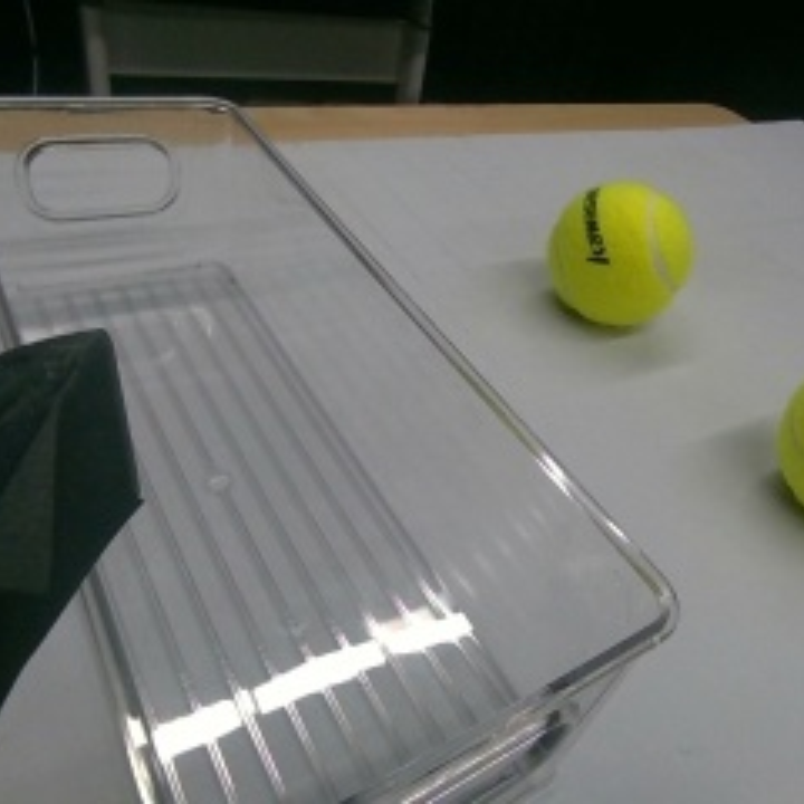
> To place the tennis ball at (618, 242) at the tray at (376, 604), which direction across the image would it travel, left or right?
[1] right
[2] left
2
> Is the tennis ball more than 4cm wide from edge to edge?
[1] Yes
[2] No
1
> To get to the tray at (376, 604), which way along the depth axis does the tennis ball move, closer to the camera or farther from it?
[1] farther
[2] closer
2
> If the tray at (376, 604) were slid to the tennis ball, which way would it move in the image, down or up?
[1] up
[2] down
1
